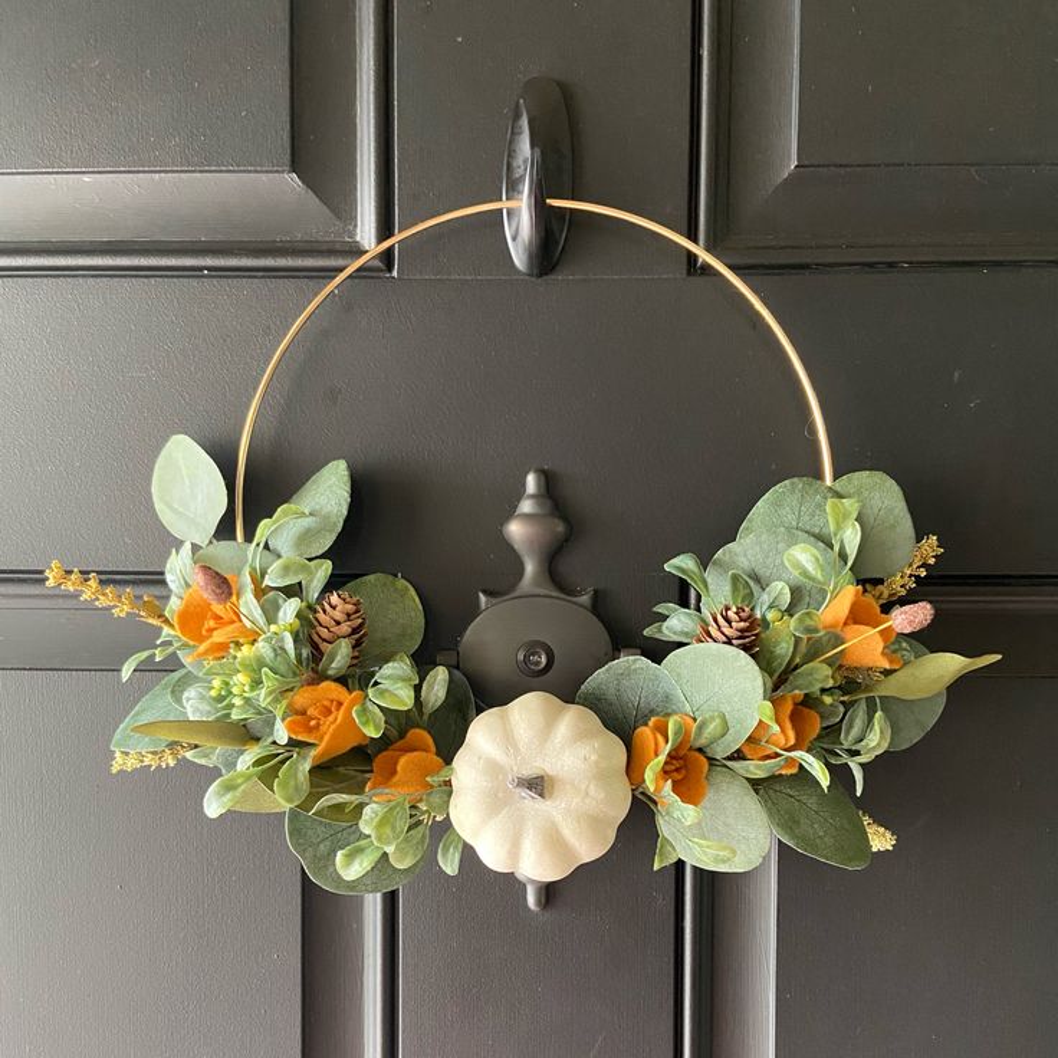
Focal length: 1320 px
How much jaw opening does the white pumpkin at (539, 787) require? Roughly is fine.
7 cm.
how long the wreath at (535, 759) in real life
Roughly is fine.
37 cm.
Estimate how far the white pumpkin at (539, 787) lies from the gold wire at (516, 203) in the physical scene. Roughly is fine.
25 cm.
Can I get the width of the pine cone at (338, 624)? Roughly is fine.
2 cm.
